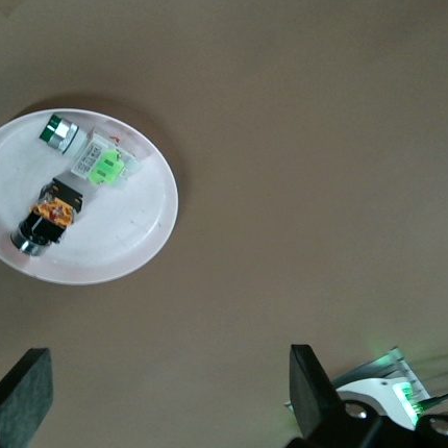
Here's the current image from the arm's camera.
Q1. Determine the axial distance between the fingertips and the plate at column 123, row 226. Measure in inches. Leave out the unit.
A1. 9.5

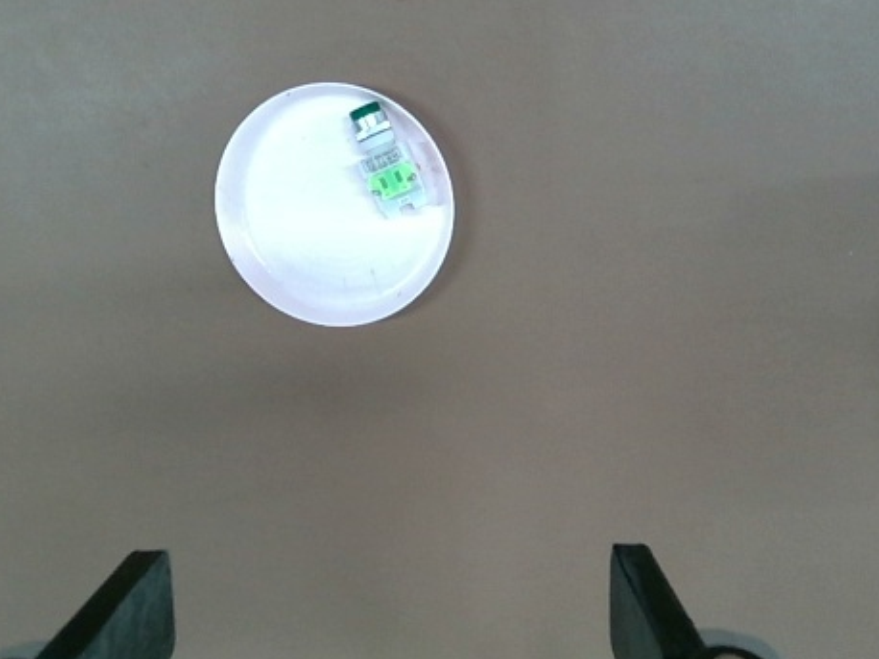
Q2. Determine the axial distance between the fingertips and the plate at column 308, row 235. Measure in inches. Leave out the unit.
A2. 16.8

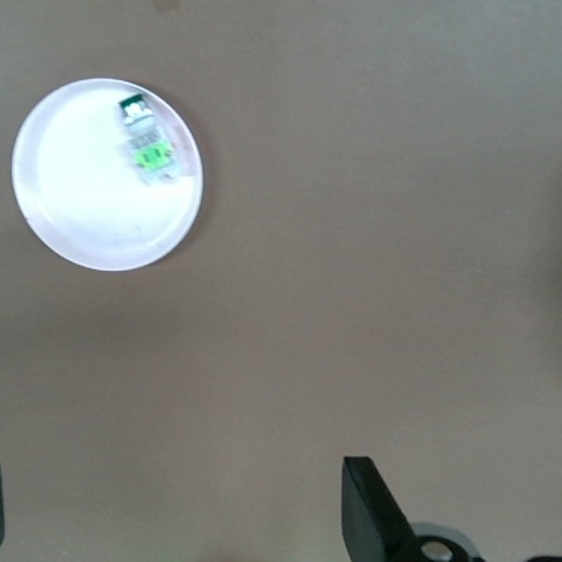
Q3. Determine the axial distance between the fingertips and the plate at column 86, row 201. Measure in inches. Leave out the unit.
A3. 16.6

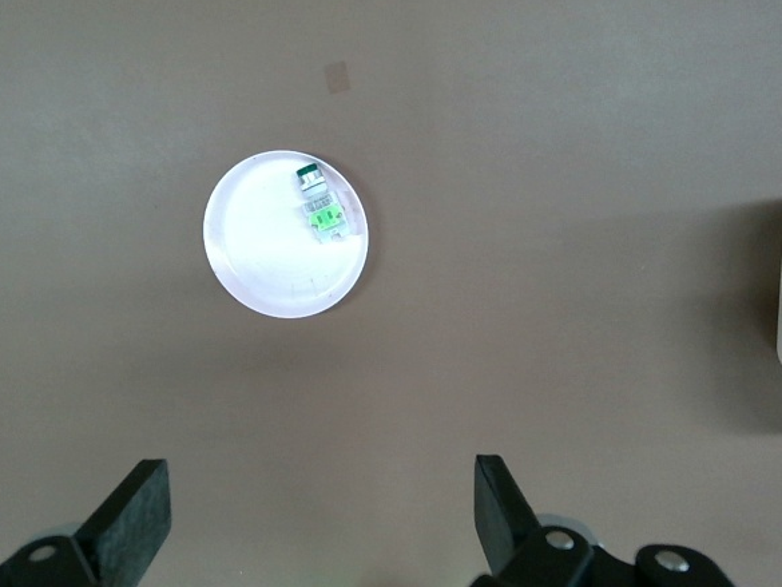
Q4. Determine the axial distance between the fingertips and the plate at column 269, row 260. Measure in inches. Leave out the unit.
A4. 17.0

